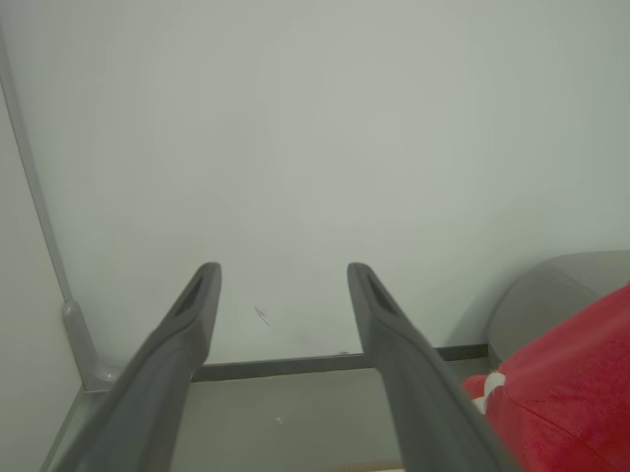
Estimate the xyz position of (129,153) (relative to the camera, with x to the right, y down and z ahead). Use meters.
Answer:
(-0.278, -0.124, 0.463)

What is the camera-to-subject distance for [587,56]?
530 millimetres

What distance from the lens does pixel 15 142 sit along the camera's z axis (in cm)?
39.3

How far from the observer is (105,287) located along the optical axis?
0.548 meters

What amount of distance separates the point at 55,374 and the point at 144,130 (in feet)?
1.351

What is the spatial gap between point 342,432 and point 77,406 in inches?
19.09

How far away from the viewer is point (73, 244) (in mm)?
503

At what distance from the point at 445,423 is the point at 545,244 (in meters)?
0.783

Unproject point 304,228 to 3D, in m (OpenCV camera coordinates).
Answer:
(-0.017, -0.012, 0.578)

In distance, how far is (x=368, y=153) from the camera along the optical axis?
1.766ft

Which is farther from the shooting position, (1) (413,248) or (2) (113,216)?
(1) (413,248)

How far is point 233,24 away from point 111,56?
170 millimetres

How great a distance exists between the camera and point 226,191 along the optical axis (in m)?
0.520

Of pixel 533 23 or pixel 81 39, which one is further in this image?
pixel 533 23

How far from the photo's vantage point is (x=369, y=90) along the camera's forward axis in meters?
0.494

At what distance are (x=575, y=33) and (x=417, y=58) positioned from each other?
0.267m

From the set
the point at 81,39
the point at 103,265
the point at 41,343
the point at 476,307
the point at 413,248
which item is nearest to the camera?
the point at 81,39

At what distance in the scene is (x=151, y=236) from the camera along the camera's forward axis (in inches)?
20.72

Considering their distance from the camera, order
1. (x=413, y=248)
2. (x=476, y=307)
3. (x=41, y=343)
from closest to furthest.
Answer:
(x=41, y=343)
(x=413, y=248)
(x=476, y=307)

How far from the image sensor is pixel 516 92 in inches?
21.15

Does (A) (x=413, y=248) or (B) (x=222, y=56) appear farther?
(A) (x=413, y=248)

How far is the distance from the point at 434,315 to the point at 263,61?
24.19 inches

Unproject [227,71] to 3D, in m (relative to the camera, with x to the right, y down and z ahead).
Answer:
(-0.123, -0.233, 0.444)
